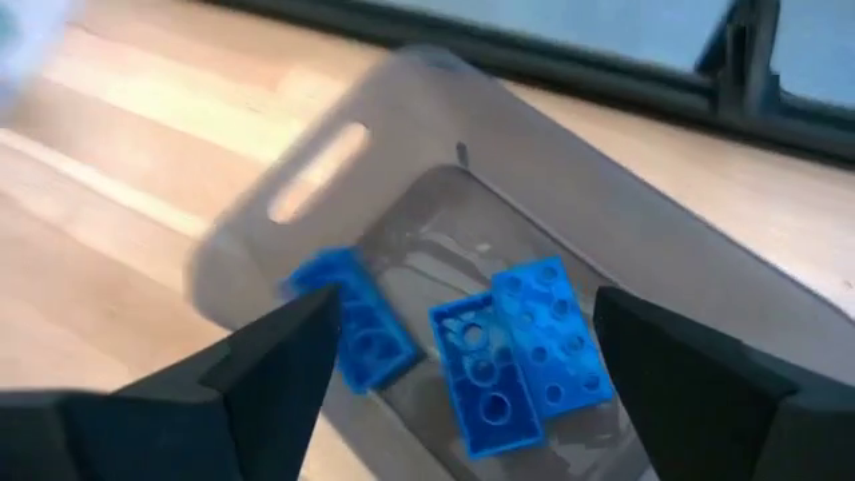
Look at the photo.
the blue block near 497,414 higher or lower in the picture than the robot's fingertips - lower
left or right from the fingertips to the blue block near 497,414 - right
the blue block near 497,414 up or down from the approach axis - down
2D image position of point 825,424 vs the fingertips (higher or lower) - lower
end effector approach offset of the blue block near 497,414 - 33 millimetres
